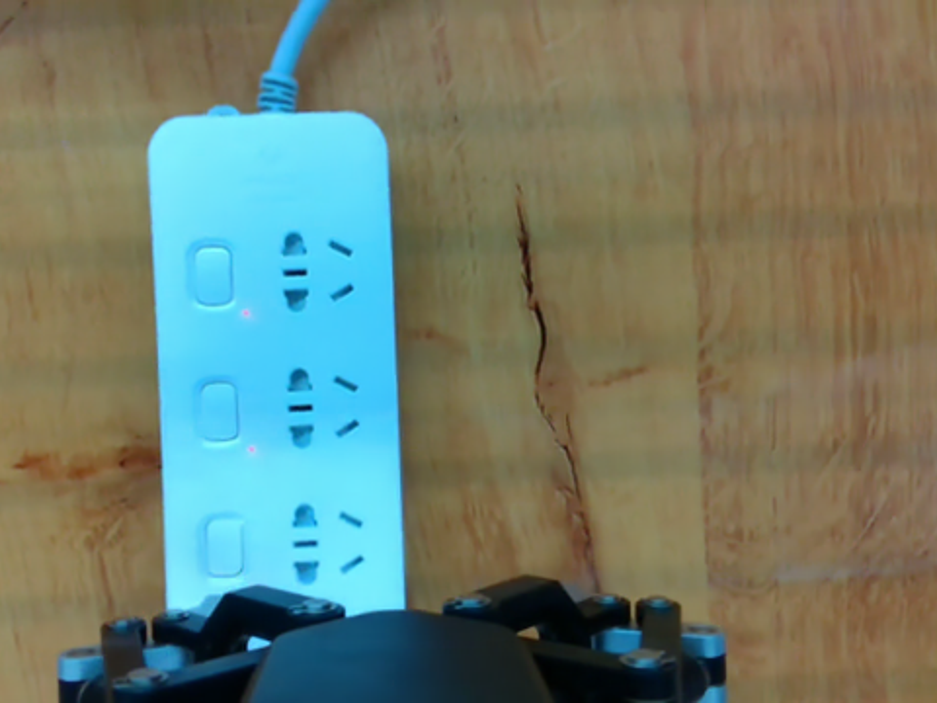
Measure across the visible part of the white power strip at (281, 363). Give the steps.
True size ≈ 7.2 cm
Edges: (160, 369), (394, 359)
Size in pixels = √((394 − 160)² + (369 − 359)²) = 234 px
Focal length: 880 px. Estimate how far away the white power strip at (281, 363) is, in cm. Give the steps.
Distance = focal length × true size ÷ size in pixels = 880 × 7.2 ÷ 234 = 27.1 cm
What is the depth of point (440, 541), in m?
0.305
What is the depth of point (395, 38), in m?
0.301
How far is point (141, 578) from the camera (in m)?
0.302
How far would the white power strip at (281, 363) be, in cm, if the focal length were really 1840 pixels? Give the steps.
Distance = focal length × true size ÷ size in pixels = 1840 × 7.2 ÷ 234 = 56.6 cm
